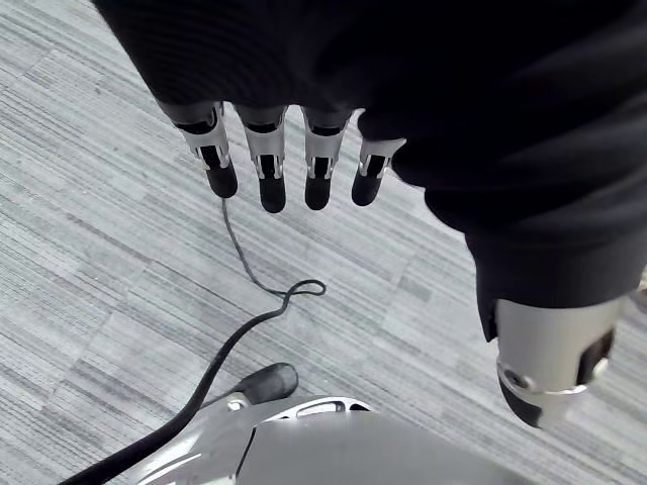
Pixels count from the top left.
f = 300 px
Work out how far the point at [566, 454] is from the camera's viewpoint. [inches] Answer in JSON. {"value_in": 23.3}
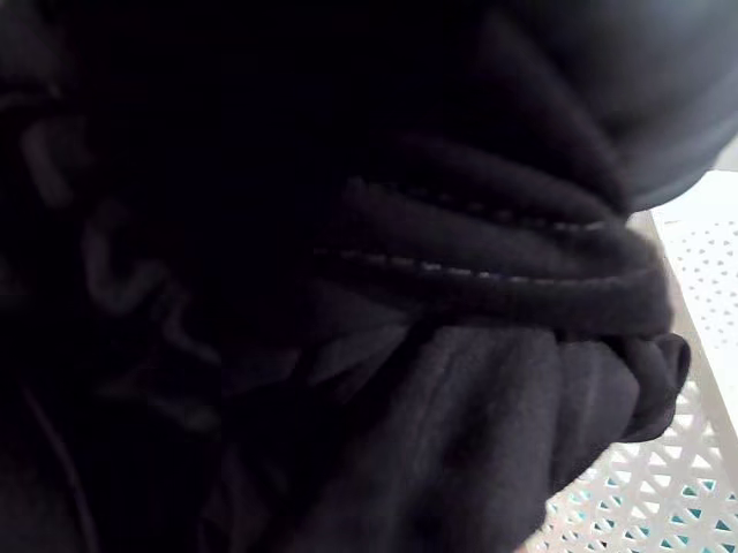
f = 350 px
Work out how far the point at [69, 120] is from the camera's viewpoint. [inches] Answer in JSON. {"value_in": 2.8}
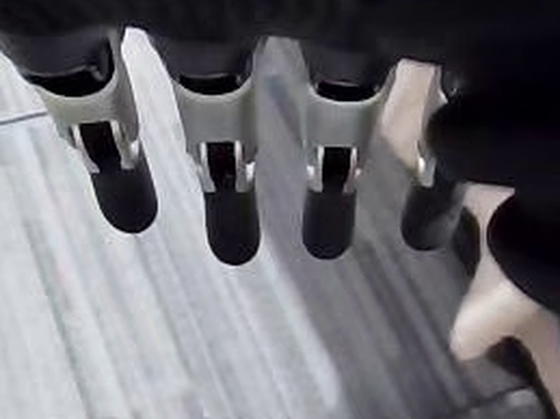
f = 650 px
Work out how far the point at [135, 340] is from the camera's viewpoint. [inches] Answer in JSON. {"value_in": 26.1}
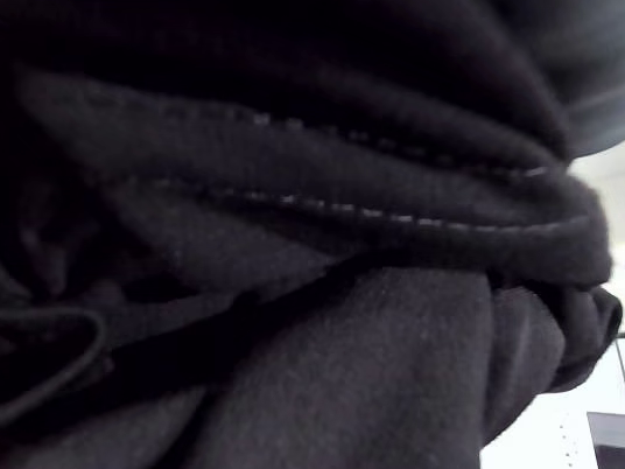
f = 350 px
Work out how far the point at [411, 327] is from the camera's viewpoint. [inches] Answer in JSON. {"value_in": 2.2}
